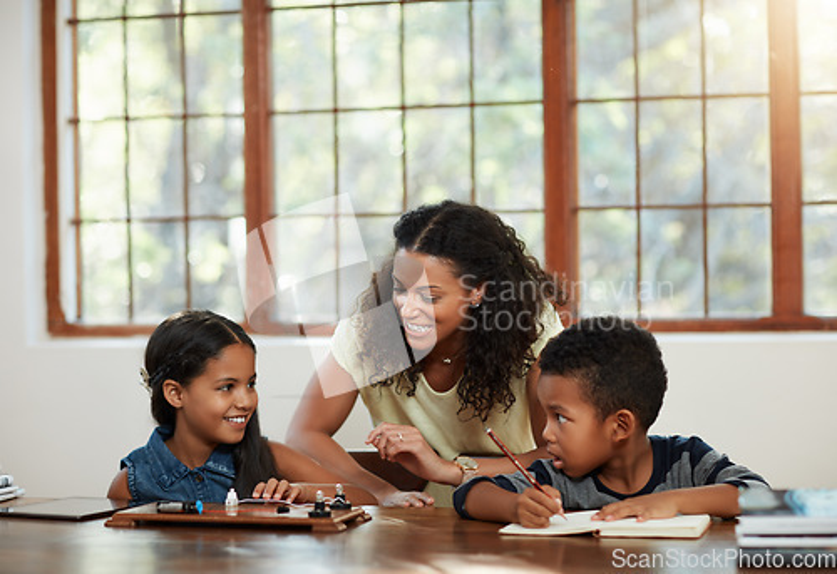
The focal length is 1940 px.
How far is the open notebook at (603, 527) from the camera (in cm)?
226.0
